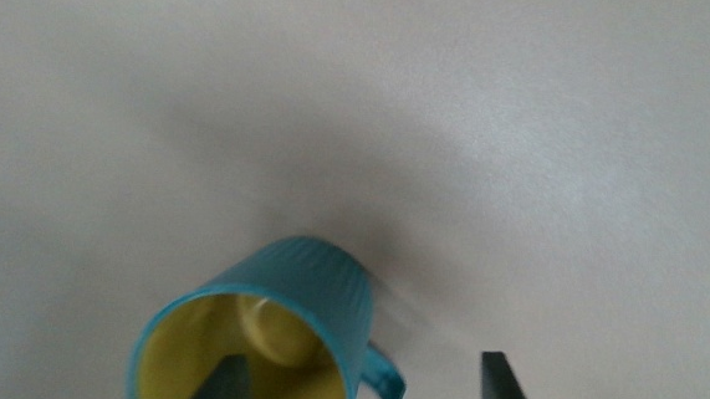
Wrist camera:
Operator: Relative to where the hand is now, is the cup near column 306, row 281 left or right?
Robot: The answer is left.
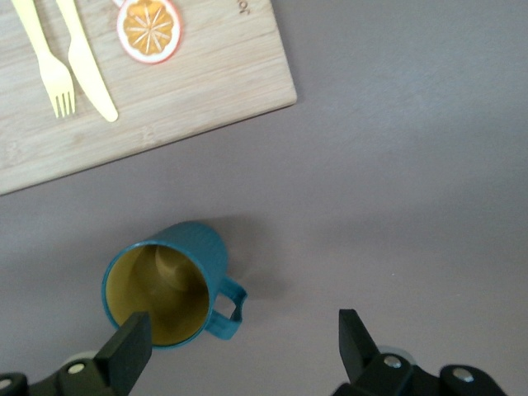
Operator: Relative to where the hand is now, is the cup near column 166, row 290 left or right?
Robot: The answer is left.
